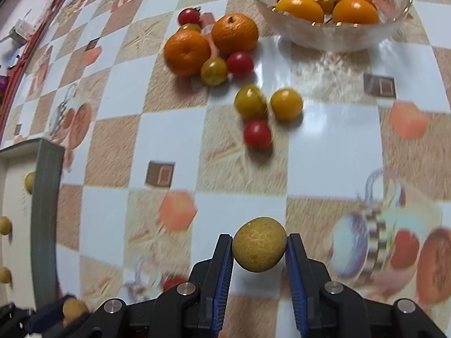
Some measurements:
The pale round fruit near 260,240 has a width of 2.4 cm.
Measured across, the red cherry tomato near 258,137 comes to 1.7 cm.
Of the red cherry tomato near 258,137 and the pale round fruit near 260,240, the one nearer the lens is the pale round fruit.
